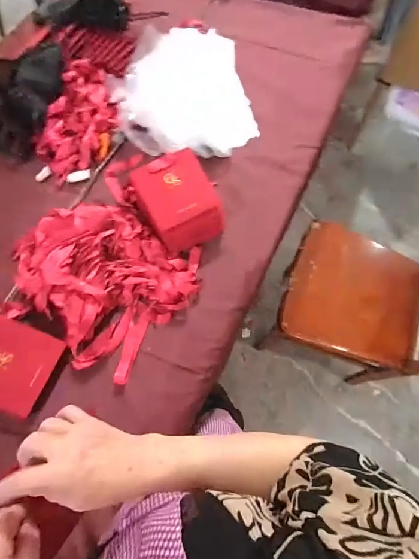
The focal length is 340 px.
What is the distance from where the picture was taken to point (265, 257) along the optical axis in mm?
758

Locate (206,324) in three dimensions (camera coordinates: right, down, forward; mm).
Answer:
(-6, 92, 711)

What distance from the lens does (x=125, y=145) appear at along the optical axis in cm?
86.4

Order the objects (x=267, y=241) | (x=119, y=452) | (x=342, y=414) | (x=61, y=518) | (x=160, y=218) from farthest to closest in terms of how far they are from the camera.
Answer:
1. (x=342, y=414)
2. (x=267, y=241)
3. (x=160, y=218)
4. (x=61, y=518)
5. (x=119, y=452)

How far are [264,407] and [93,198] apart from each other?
105.7 centimetres

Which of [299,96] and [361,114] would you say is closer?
[299,96]

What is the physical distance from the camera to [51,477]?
31.5 cm

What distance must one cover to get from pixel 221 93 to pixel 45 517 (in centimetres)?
95.0

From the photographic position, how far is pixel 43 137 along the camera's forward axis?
32.76 inches

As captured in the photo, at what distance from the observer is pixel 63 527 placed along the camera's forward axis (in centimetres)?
41.1

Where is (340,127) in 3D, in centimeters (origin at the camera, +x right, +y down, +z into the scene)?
(85.6, -99.7, 224.6)

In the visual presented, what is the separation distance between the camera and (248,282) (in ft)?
2.442

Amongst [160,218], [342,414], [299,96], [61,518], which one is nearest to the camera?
[61,518]

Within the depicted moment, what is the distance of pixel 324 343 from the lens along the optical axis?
3.454 ft

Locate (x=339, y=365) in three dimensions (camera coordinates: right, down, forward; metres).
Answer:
(0.527, 0.350, 1.390)

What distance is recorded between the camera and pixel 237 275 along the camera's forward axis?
0.739m

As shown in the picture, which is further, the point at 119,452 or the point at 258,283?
the point at 258,283

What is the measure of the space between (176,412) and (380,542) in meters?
0.518

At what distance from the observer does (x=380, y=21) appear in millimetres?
2069

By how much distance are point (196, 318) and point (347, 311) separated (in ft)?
1.861

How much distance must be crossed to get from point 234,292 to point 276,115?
20.47 inches

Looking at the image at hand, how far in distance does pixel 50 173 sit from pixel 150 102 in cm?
29.5

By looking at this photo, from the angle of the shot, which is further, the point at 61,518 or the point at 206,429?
the point at 206,429
